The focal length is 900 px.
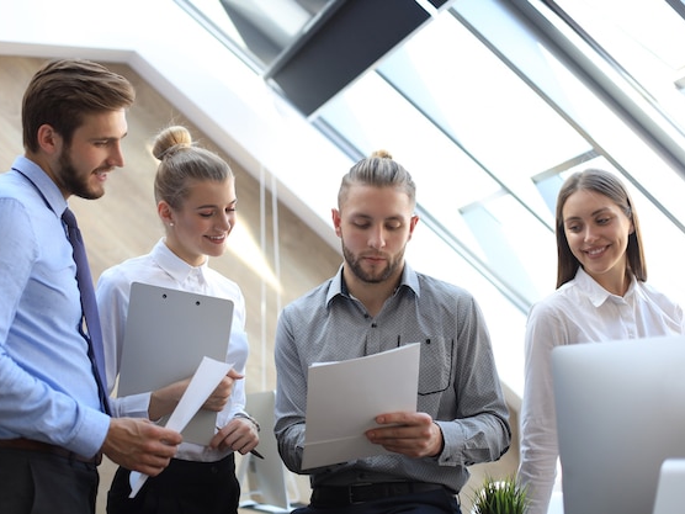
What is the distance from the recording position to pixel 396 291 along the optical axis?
231cm

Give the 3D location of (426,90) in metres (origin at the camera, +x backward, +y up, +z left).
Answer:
(-4.21, 0.78, -0.40)

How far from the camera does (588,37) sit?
324 centimetres

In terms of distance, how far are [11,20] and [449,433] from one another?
317 cm

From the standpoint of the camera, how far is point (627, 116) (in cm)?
335

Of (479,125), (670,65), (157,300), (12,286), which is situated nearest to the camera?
(12,286)

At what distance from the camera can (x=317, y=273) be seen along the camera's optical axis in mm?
4975

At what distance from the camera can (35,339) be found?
1.78 meters

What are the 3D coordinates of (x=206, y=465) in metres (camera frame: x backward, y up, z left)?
(-2.28, -0.53, 0.35)

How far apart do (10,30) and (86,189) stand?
2.59 m

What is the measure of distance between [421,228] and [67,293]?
3.25 meters

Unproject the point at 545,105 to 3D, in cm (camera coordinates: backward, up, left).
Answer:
(-375, 63, -84)

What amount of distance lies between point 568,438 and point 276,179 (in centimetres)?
332

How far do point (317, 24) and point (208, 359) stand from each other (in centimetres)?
236

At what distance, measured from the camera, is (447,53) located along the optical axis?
12.7 feet

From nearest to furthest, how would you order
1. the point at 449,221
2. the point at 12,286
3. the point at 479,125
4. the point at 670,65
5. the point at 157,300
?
1. the point at 12,286
2. the point at 157,300
3. the point at 670,65
4. the point at 479,125
5. the point at 449,221

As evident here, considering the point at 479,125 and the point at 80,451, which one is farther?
the point at 479,125

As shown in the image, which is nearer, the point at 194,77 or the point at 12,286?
the point at 12,286

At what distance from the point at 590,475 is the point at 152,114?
3.66 m

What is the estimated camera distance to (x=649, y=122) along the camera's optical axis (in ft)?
10.8

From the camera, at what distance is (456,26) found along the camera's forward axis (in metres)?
3.68

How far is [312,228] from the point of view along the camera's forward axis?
16.4 feet

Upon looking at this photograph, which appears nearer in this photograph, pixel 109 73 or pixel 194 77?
pixel 109 73
